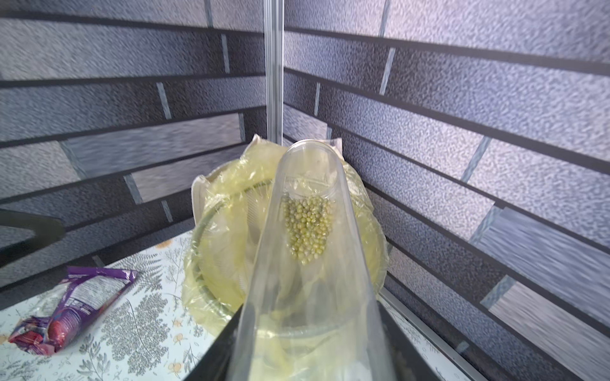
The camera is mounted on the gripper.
the spot at <397, 117> camera range: 15.8 in
foreground pick, the spot at <530, 322> vs the spot at <209, 259>: the spot at <209, 259>
the spot at <491, 251> distance from the spot at <494, 262>: 0.7 in
